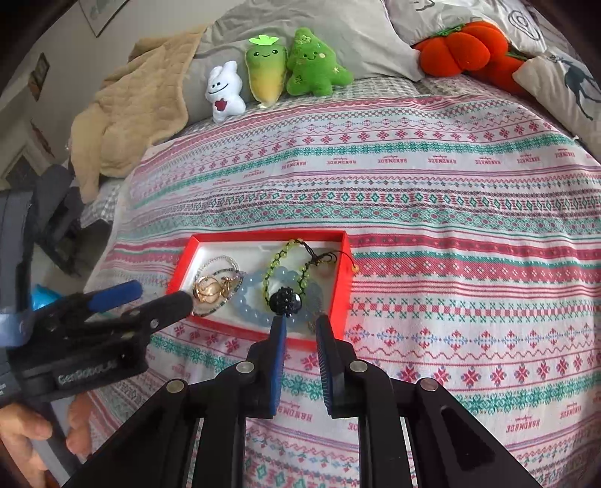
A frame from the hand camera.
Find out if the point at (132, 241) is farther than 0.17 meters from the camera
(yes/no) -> yes
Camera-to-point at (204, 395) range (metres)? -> The point at (204, 395) sits 0.067 meters from the camera.
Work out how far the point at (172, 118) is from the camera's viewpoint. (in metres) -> Relative to the camera, the point at (172, 118) sits at a depth of 0.593 meters.
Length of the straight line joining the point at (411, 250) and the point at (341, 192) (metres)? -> The segment joining the point at (411, 250) and the point at (341, 192) has a length of 0.119 meters.
